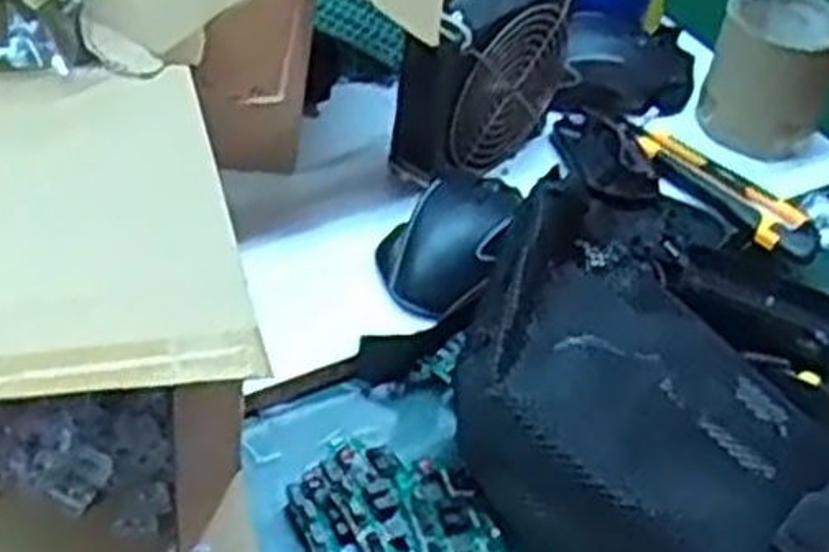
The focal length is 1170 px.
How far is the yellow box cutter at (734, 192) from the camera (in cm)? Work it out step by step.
Edges: (640, 146), (819, 247)
True span parallel to the image plane: about 13.2 cm
Apparent span = sqrt((819 - 640)^2 + (247 - 146)^2) = 206 px
Depth = focal length * true span / apparent span = 1170 * 13.2 / 206 = 75.0 cm
